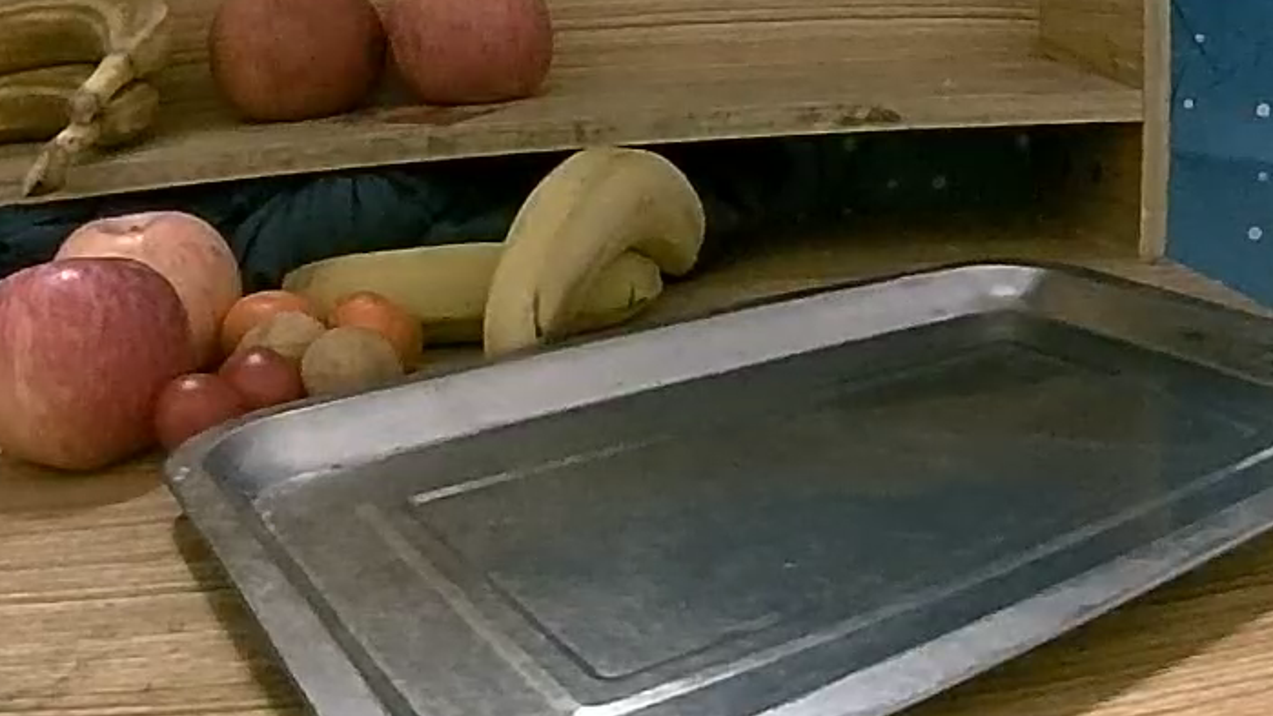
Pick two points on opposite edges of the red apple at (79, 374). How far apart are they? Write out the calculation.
Actual span: about 5.6 cm
Endpoints: (57, 261), (98, 466)
Span in pixels = sqrt((98 - 57)^2 + (466 - 261)^2) = 209 px
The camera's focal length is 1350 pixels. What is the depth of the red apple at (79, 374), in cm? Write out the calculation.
Depth = focal length * actual span / span in pixels = 1350 * 5.6 / 209 = 36.2 cm
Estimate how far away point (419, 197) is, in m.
0.49
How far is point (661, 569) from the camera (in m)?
0.28
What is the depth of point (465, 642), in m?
0.26
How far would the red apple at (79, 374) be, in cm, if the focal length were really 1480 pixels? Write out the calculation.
Depth = focal length * actual span / span in pixels = 1480 * 5.6 / 209 = 39.7 cm
